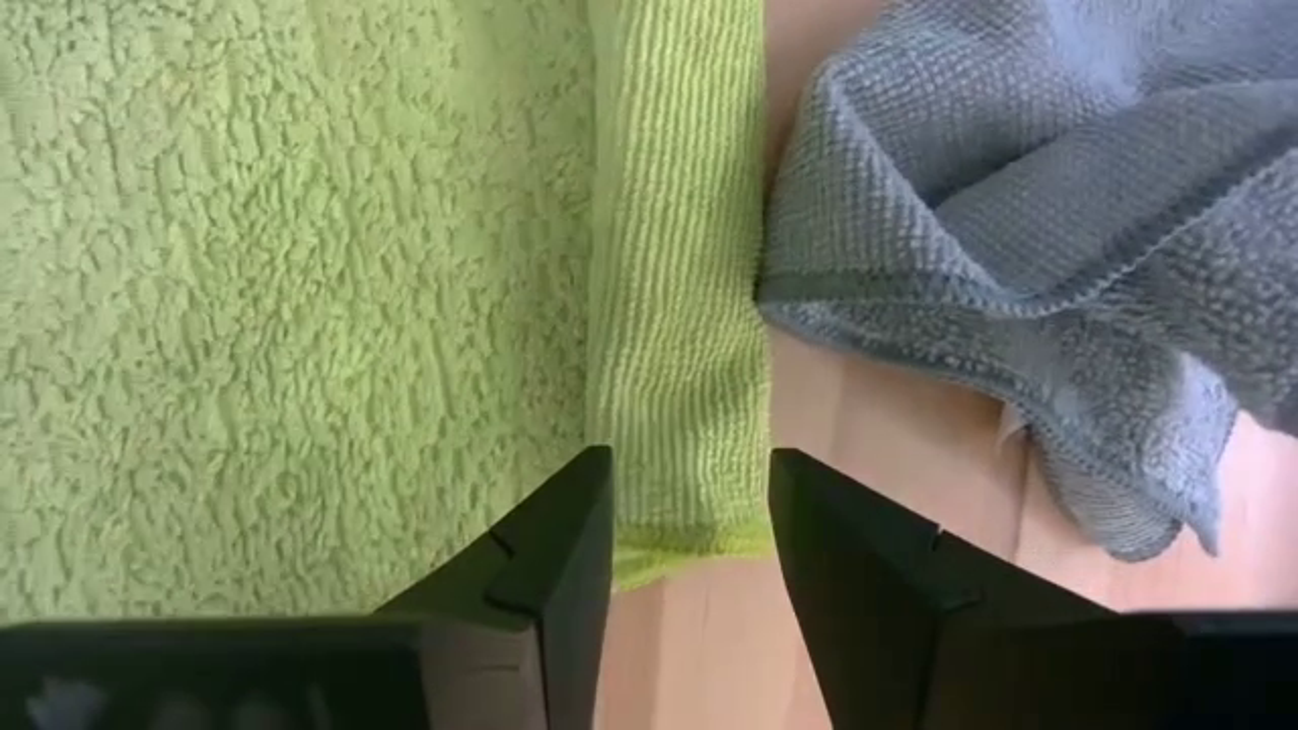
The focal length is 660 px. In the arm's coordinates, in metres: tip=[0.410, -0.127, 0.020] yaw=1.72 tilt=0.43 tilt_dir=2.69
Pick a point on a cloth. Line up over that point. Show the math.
Cloth: at (372, 284)
Spot straight below the gripper: (688, 464)
Gap right in the picture: about -0.057 m
Gap up in the picture: about 0.033 m
Picture right, in the arm's axes = (cos(yaw), sin(yaw)) = (cos(1.72), sin(1.72)) = (-0.149, 0.989)
Picture up, in the arm's axes = (-sin(yaw), cos(yaw)) = (-0.989, -0.149)
Move = gap right * picture right + gap up * picture up = -0.057 * (-0.149, 0.989) + 0.033 * (-0.989, -0.149) = (-0.024, -0.061) m
Target = tip + move = (0.410, -0.127) + (-0.024, -0.061) = (0.386, -0.188) m
Length of the move = sqrt((-0.024)^2 + (-0.061)^2) = 0.066 m
Lined up already (within 0.02 m)? 0.066 >= 0.02, so no
